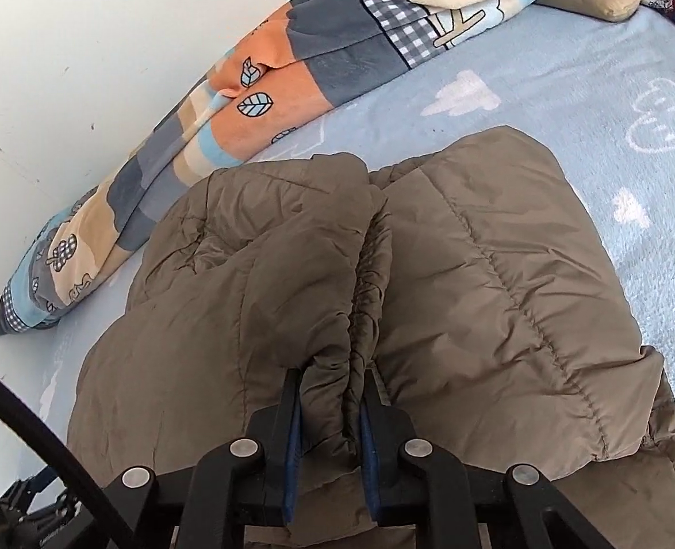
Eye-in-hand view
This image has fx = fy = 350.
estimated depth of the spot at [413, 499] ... 6.2 cm
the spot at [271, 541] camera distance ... 13.9 cm
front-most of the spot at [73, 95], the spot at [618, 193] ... the spot at [618, 193]
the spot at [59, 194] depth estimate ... 99.4 cm
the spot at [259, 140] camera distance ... 48.9 cm
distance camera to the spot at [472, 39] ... 38.4 cm
